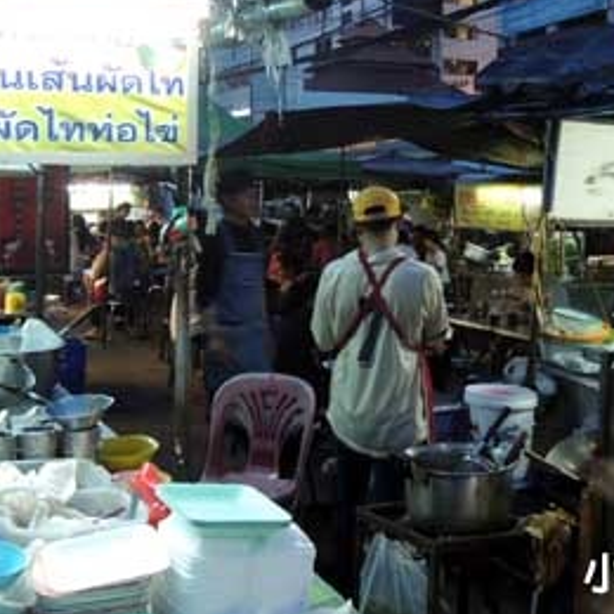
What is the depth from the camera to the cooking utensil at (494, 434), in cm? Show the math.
Edges: (507, 406), (482, 455)
True size parallel to the image plane ≈ 22.8 cm
Apparent size = √((507 − 482)² + (455 − 406)²) = 55 px
Focal length ≈ 940 px
Distance = focal length × true size ÷ apparent size = 940 × 22.8 ÷ 55 = 389.7 cm
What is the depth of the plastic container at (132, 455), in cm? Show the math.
Edges: (97, 451), (159, 448)
True size parallel to the image plane ≈ 22.4 cm
Apparent size = √((159 − 97)² + (451 − 448)²) = 62 px
Distance = focal length × true size ÷ apparent size = 940 × 22.4 ÷ 62 = 339.6 cm
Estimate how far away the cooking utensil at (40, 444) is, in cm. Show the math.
Edges: (16, 442), (59, 442)
True size parallel to the image plane ≈ 13.6 cm
Apparent size = 59 − 16 = 43 px
Distance = focal length × true size ÷ apparent size = 940 × 13.6 ÷ 43 = 297.3 cm
